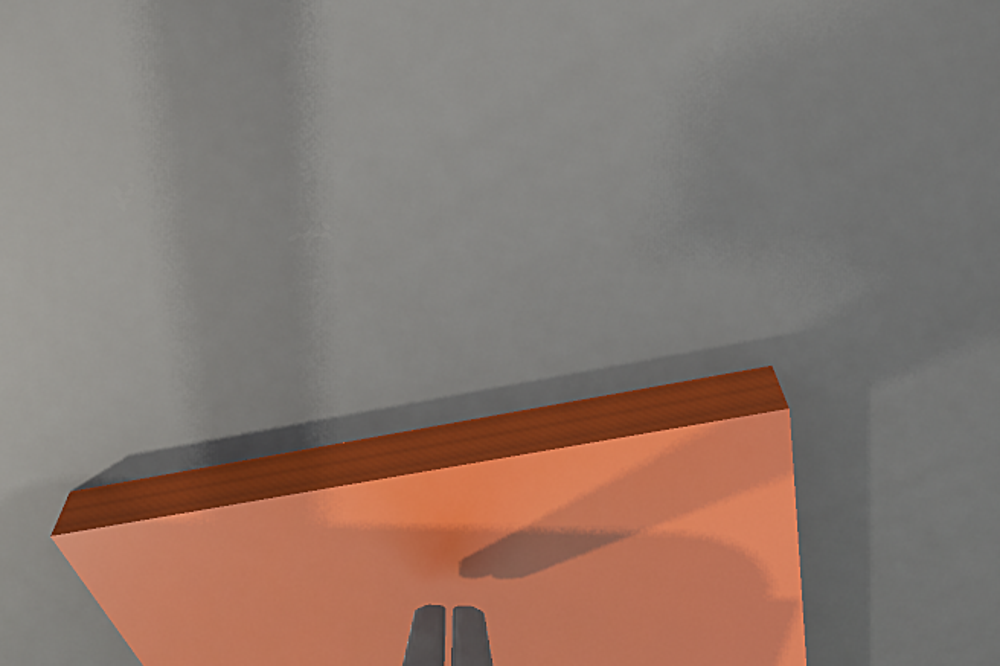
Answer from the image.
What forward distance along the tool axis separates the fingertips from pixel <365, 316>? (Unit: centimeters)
1.2

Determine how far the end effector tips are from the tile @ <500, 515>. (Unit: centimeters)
1.6

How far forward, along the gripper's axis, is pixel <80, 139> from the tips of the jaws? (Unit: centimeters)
1.2

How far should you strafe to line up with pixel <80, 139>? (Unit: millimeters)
left: 38

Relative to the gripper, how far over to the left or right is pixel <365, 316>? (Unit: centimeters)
left: 1.0

